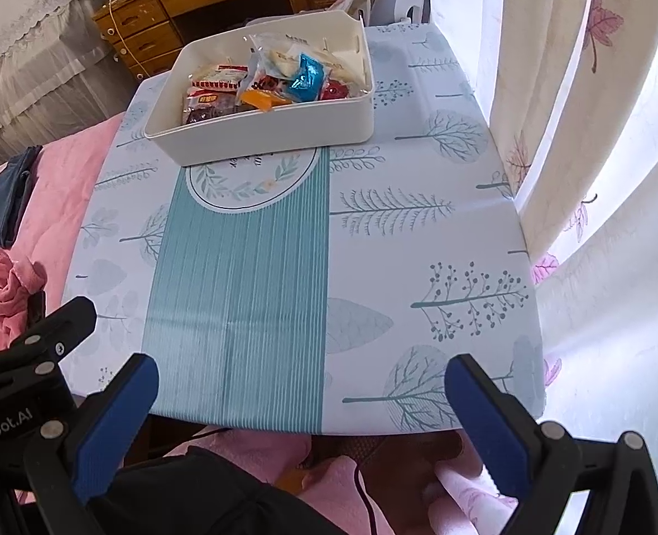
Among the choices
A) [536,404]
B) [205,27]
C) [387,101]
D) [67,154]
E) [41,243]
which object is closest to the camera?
[536,404]

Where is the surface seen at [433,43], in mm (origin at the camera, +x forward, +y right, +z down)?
(499, 197, -400)

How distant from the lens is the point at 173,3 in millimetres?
928

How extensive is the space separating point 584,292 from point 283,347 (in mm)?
292

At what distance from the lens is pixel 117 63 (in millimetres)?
1185

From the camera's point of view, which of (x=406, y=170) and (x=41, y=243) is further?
(x=41, y=243)

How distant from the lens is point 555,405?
28.0 centimetres

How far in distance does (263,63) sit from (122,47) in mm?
1240

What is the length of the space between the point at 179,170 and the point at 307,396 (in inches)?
14.84

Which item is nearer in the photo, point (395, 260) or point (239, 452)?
point (395, 260)

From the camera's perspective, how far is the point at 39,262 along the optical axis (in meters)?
0.65

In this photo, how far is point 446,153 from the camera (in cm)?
40.8

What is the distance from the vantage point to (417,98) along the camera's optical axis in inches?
17.78

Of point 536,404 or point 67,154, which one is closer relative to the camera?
point 536,404

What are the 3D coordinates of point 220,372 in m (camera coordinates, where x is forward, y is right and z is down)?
(0.349, -0.117, 0.116)

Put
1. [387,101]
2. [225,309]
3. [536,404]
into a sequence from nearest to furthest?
[536,404]
[225,309]
[387,101]

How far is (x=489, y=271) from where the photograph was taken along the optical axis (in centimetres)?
34.4

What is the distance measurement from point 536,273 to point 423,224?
0.15m

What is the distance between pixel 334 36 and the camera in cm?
48.4

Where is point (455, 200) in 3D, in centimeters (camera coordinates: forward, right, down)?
(38.2, 15.2, -7.9)

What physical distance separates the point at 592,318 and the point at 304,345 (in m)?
0.28

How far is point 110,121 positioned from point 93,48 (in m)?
0.76

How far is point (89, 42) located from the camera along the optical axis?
39.22 inches
